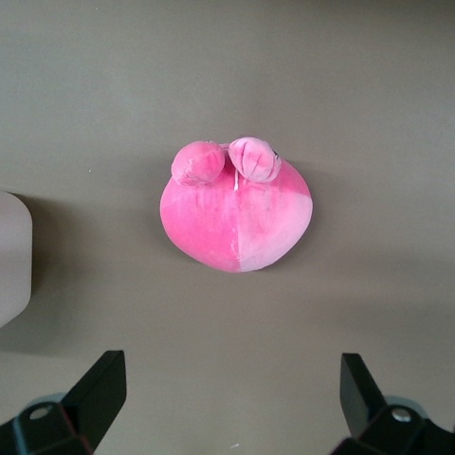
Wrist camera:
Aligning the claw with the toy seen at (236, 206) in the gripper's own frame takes 1.4 centimetres left and 5.7 centimetres up.
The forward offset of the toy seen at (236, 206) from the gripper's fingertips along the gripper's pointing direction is 24.0 centimetres.
